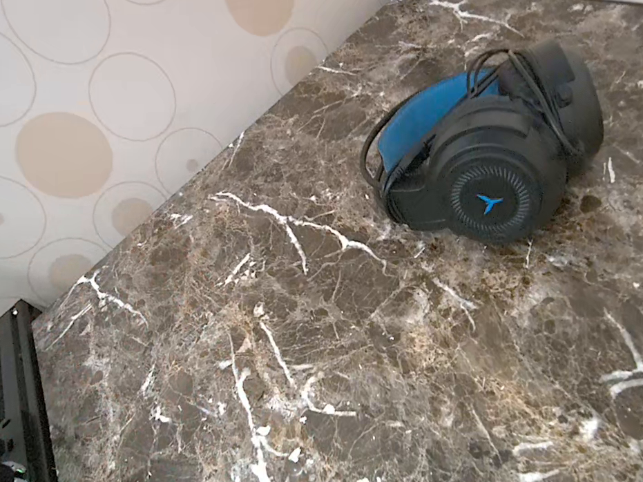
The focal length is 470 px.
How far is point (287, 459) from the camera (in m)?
0.346
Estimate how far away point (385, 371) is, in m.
0.354
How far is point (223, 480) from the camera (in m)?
0.358
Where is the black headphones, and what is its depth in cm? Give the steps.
Pixel: (490, 170)
Endpoints: (387, 215), (596, 90)
Apparent size = √((596 − 387)² + (215 − 90)²) = 244 px
Real size ≈ 17.4 cm
Depth = focal length × real size / apparent size = 470 × 17.4 / 244 = 33.5 cm
